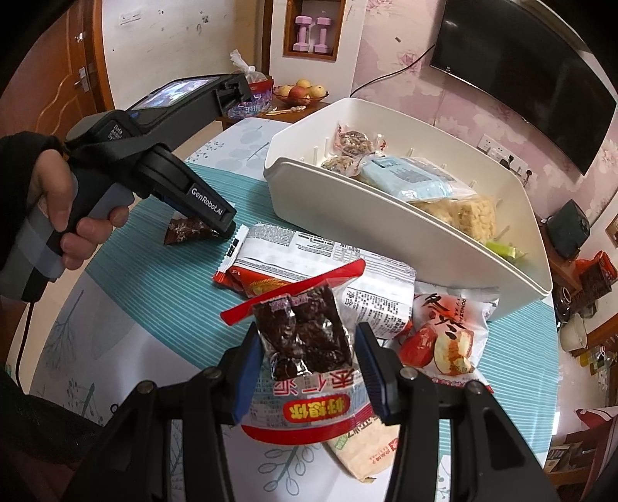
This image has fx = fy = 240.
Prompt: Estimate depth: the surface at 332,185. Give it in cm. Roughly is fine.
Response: 18

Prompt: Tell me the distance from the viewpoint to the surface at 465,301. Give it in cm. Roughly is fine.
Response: 17

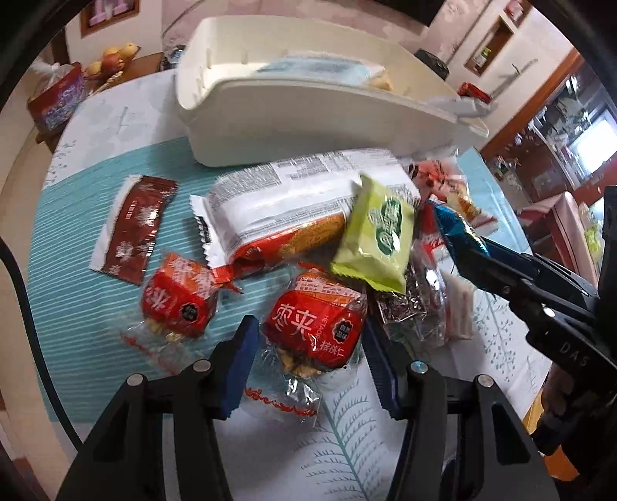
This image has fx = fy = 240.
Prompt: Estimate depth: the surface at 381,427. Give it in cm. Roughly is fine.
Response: 14

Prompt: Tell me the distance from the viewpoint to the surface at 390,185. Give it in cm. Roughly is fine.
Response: 16

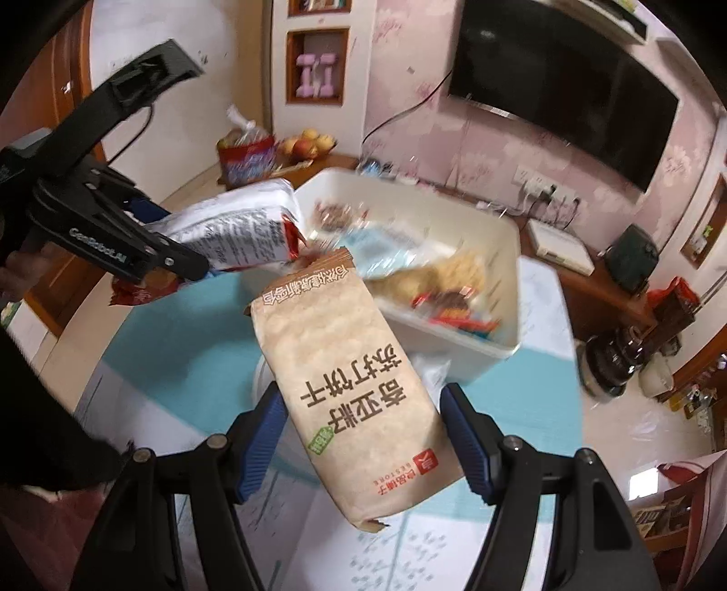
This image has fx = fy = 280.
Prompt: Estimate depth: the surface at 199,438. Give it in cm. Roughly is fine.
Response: 23

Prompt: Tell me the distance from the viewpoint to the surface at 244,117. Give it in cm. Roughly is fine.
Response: 202

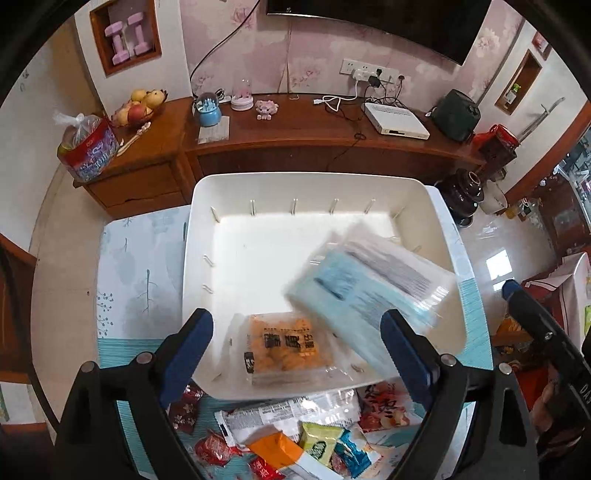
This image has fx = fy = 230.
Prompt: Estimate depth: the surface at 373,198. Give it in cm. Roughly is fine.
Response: 32

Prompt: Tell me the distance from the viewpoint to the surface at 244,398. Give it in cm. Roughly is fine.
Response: 17

